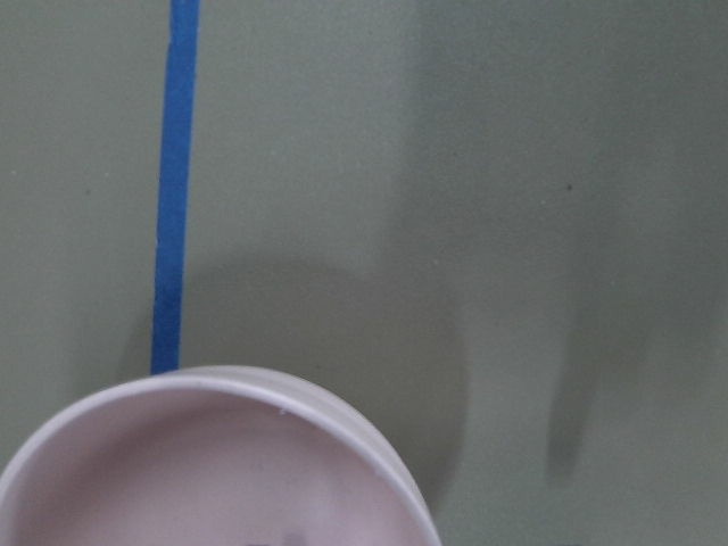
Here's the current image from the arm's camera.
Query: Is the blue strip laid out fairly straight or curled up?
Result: Fairly straight
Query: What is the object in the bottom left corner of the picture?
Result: It is a pale pink bowl with a rounded rim.
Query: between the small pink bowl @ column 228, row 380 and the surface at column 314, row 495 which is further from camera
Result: Depth comparison of the small pink bowl @ column 228, row 380 and the surface at column 314, row 495: the farther is the surface at column 314, row 495.
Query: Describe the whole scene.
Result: A pale pink bowl, partly cut off by the edge of the picture, sits on a plain grey-green surface. A strip of blue tape runs down the surface towards the bowl. Soft shadows fall across the surface, and a few tiny specks are scattered on it.
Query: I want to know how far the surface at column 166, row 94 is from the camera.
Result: Judging by eye, the surface at column 166, row 94 is 0.169 m from the camera.
